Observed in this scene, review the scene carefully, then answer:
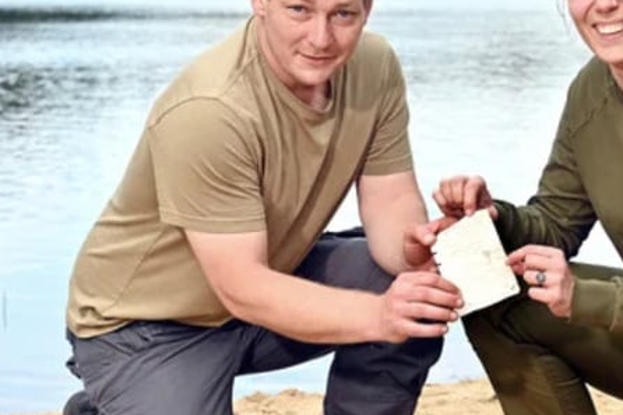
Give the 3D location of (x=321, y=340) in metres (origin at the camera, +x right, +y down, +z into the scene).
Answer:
(0.02, 0.30, 4.26)

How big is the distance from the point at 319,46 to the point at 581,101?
2.02 feet

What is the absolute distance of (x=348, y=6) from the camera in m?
4.20

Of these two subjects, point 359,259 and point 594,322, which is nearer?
point 594,322

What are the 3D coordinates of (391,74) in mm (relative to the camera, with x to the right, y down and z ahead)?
(195, -323, 4504)

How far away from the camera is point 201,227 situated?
13.7 feet

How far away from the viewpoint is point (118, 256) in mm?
4513

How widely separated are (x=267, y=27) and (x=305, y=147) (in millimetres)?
299

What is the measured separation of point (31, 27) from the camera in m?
35.0

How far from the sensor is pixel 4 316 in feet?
32.8

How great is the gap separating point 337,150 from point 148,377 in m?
0.71

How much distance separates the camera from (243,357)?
15.2ft

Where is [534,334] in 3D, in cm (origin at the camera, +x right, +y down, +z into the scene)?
(51, 29, 429)

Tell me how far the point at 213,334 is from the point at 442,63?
21.2 metres

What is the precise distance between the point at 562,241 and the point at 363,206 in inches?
19.5

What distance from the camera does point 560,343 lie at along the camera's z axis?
429 centimetres

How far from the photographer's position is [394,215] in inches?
179

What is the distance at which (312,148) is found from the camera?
436 cm

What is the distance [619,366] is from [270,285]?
84 centimetres
